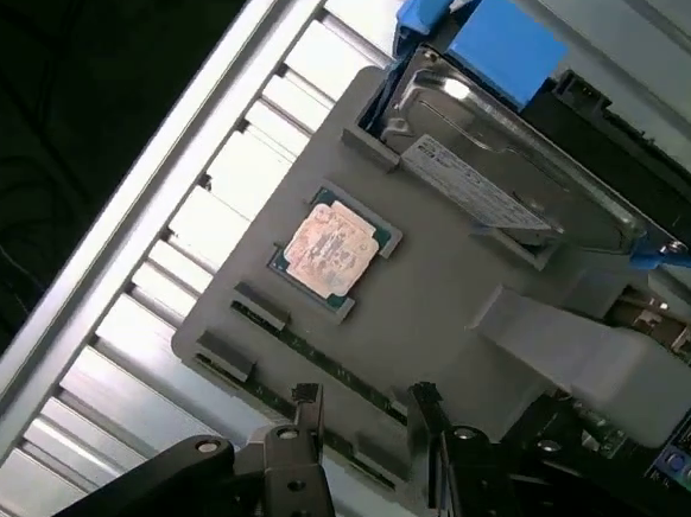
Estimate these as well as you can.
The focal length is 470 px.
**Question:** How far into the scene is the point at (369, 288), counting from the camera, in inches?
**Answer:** Around 10.6 inches.

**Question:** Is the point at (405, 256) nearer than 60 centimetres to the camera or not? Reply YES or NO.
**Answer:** YES.

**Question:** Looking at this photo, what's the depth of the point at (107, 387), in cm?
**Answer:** Around 28.4 centimetres.

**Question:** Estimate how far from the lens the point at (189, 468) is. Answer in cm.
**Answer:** Around 9.1 centimetres.

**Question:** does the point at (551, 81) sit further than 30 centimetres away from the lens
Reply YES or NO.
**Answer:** NO.

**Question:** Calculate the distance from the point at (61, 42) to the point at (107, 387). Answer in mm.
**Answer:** Around 1055 millimetres.

